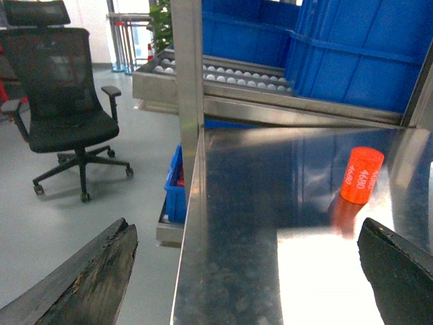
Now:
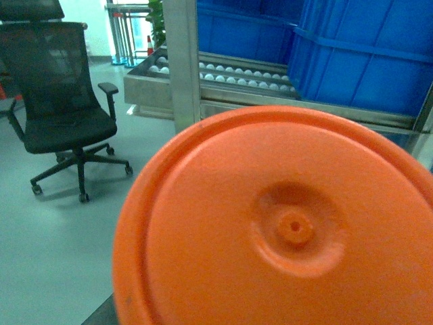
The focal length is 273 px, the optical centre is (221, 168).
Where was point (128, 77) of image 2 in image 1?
[136, 74]
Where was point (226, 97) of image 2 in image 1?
[227, 94]
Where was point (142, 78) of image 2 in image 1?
[149, 74]
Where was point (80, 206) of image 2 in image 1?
[82, 206]
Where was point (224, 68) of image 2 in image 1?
[225, 70]
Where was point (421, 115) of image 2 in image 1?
[407, 112]
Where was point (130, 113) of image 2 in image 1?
[137, 108]
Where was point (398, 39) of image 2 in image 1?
[384, 42]
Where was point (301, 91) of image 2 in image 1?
[296, 90]
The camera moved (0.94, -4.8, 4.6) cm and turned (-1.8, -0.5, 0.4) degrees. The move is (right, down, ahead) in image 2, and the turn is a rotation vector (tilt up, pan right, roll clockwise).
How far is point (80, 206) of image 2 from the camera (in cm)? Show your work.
In image 1: (82, 206)
Lens distortion: small
Corrected for the turn = (82, 206) rotated by (1.8, 0.5, -0.4) degrees = (86, 198)
Disparity in y = 198 - 206 = -8 px, too small to triangulate
Estimated depth ≈ 168.3 cm
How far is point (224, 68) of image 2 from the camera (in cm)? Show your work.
In image 1: (225, 70)
Lens distortion: small
Corrected for the turn = (225, 70) rotated by (1.8, 0.5, -0.4) degrees = (227, 60)
Disparity in y = 60 - 68 = -8 px, too small to triangulate
Estimated depth ≈ 105.0 cm
